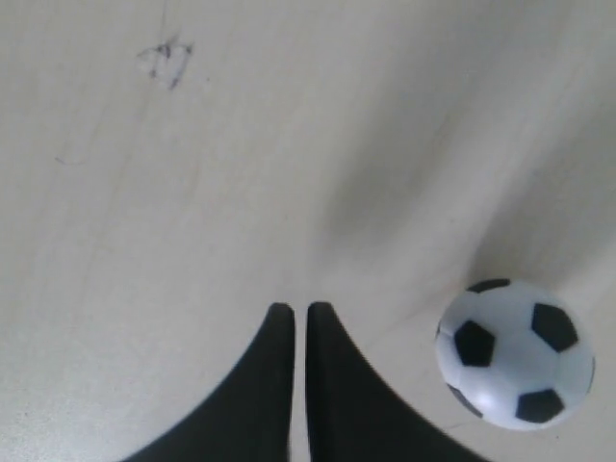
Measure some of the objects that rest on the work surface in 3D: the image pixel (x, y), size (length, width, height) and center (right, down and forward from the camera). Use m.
- black and white ball: [510, 351]; [0.031, 0.024, 0.035]; [0.047, 0.026, 0.118] m

